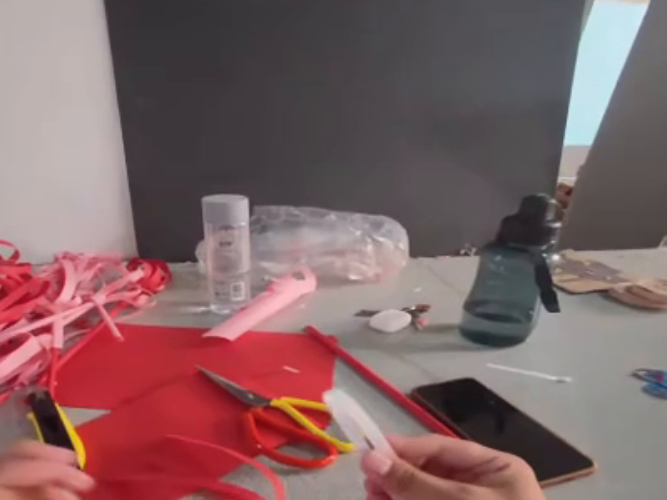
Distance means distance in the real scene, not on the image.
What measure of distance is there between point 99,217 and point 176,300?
28.0 cm

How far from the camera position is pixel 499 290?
0.62m

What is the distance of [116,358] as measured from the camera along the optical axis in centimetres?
54.5

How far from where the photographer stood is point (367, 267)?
84.9 cm

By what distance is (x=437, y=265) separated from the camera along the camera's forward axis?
989 millimetres

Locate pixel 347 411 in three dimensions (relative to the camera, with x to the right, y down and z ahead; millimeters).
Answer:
(9, 122, 288)

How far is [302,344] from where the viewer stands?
0.62 m

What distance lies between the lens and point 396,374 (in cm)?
56.3

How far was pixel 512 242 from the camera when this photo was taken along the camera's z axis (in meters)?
0.62

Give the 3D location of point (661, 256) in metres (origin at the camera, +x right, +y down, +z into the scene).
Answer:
(0.621, 0.029, 1.109)

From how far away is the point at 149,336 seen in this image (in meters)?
0.60

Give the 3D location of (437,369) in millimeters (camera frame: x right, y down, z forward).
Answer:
(117, 177, 584)

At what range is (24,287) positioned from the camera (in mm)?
577
